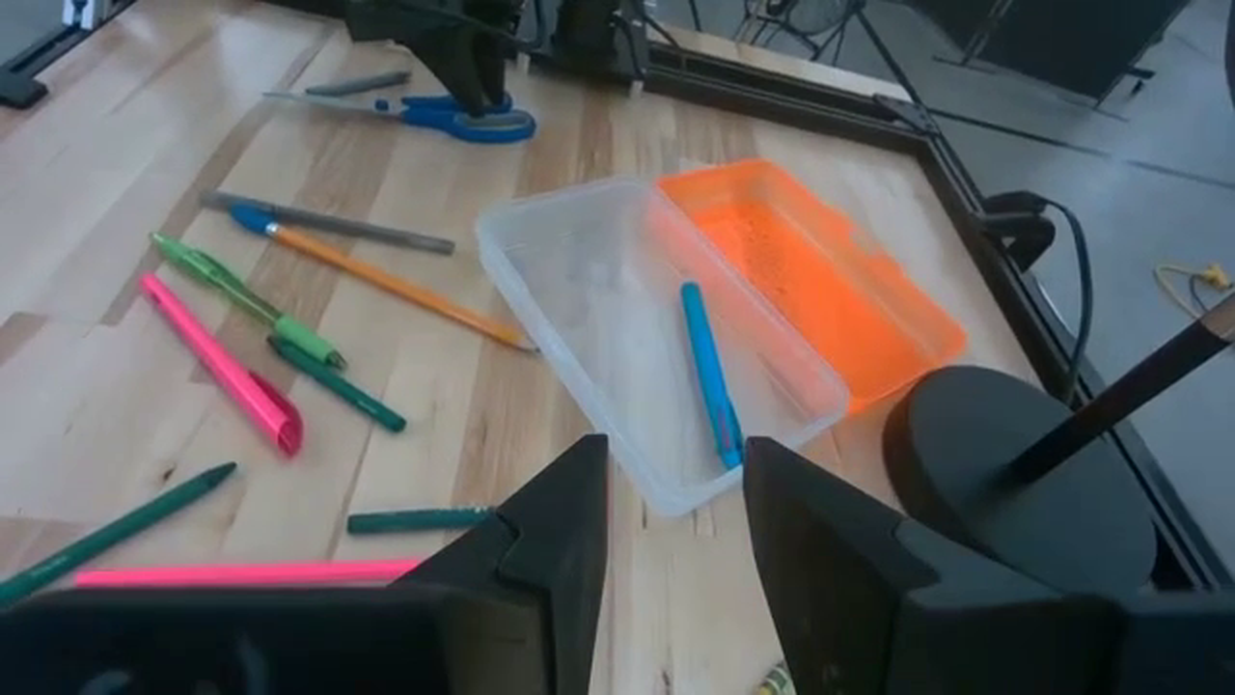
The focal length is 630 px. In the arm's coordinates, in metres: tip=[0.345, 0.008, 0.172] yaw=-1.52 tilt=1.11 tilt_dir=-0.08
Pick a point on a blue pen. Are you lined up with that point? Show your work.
Blue pen: at (711, 375)
Where the gripper would land if it went straight down: below the image
Offset right in the image ≈ 0.088 m
Offset up in the image ≈ 0.173 m
Image right, in the arm's axes = (cos(yaw), sin(yaw)) = (cos(-1.52), sin(-1.52)) = (0.051, -0.999)
Image up, in the arm's axes = (-sin(yaw), cos(yaw)) = (0.999, 0.051)
Move = offset right × image right + offset up × image up = 0.088 × (0.051, -0.999) + 0.173 × (0.999, 0.051) = (0.177, -0.079) m
Target = tip + move = (0.345, 0.008) + (0.177, -0.079) = (0.522, -0.071) m
Distance to move = √(0.177² + (-0.079)²) = 0.194 m
Lined up (within 0.02 m)? 0.194 ≥ 0.02, so no
